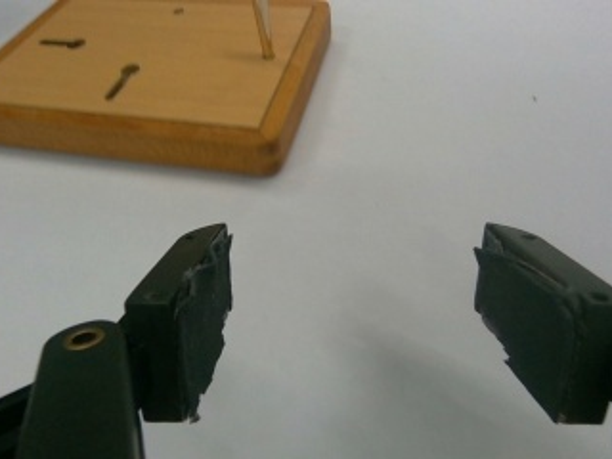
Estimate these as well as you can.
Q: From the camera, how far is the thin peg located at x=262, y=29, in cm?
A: 19.9 cm
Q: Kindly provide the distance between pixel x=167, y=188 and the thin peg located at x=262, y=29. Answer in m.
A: 0.088 m
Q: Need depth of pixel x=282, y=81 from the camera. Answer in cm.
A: 19.4 cm
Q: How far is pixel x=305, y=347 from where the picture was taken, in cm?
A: 13.9 cm
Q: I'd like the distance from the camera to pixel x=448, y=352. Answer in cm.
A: 13.3 cm
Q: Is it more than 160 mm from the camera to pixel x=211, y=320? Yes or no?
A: no
